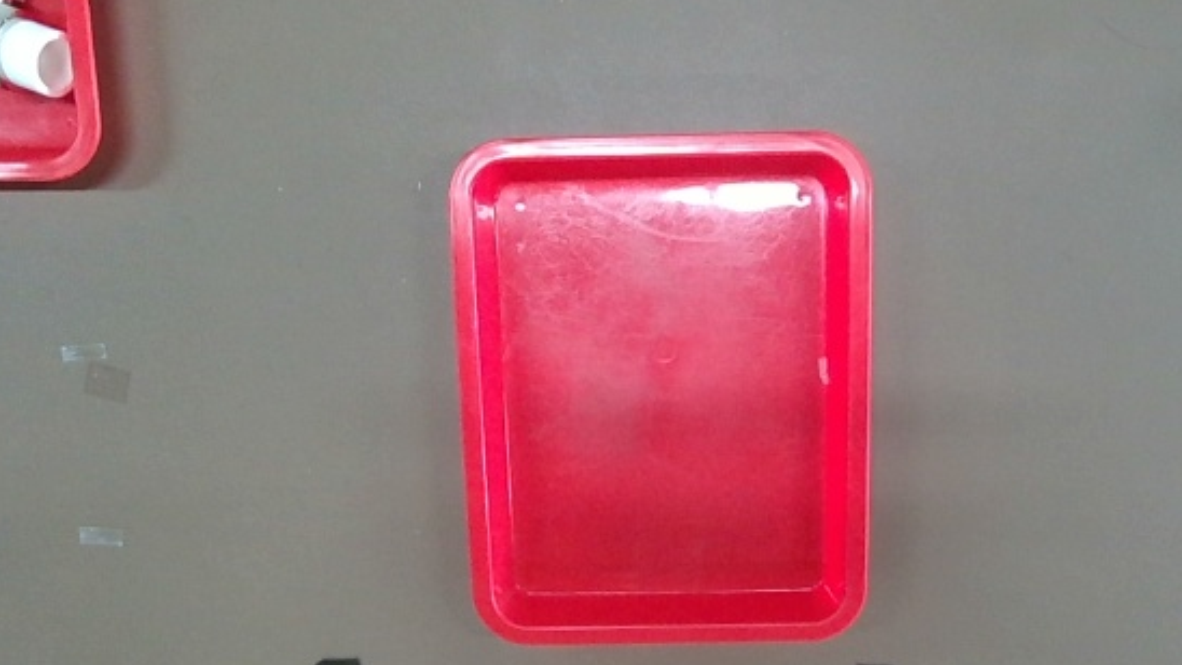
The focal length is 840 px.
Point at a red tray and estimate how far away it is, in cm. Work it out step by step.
Position in the image: (663, 322)
Edges: (660, 137), (668, 640)
Apparent span = √((668 - 660)² + (640 - 137)²) = 503 px
Physical span ≈ 33.3 cm
Distance from the camera = focal length × physical span / apparent span = 840 × 33.3 / 503 = 55.6 cm
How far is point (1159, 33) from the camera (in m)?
0.535
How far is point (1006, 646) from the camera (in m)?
0.595
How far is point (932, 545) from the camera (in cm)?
58.5
